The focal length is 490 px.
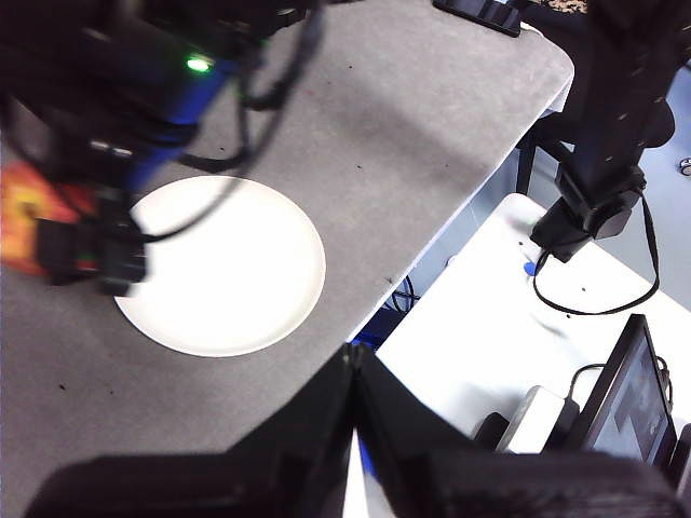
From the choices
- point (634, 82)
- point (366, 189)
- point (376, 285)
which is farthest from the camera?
point (366, 189)

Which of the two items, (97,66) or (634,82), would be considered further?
(634,82)

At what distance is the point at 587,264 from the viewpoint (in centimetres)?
61.4

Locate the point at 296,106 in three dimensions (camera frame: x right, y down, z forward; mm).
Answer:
(-74, -197, 630)

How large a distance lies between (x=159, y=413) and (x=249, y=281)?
14.3 centimetres

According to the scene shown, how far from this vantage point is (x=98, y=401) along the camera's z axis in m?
0.403

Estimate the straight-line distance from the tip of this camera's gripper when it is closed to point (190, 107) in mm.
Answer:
181

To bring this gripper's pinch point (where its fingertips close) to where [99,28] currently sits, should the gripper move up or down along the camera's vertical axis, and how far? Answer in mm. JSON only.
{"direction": "up", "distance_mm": 129}

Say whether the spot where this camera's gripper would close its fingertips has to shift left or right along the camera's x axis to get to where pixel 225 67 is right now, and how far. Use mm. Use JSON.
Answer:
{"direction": "left", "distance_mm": 64}

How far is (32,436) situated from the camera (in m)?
0.379

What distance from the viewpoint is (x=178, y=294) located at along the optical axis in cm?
45.8

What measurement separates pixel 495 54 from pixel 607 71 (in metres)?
0.447

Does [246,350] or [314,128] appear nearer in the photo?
[246,350]

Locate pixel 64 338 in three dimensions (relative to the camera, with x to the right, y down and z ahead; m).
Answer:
(-0.247, 0.067, 0.421)

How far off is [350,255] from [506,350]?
0.196 metres

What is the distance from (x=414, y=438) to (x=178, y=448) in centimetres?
37.6

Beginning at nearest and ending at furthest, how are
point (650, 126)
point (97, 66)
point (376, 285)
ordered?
point (97, 66), point (650, 126), point (376, 285)

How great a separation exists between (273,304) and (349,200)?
0.168 meters

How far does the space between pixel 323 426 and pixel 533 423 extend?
1.059 ft

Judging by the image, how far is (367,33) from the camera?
0.744 metres

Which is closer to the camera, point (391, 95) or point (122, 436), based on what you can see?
point (122, 436)

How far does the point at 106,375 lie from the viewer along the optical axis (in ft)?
1.360

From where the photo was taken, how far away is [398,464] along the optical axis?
72 millimetres

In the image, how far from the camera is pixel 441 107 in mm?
704

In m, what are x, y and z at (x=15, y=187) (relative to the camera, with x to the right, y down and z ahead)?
(-0.210, -0.045, 0.306)

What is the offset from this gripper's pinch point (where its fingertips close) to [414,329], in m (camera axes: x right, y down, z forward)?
(0.063, 0.046, 0.378)

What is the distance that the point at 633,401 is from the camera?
1.380ft
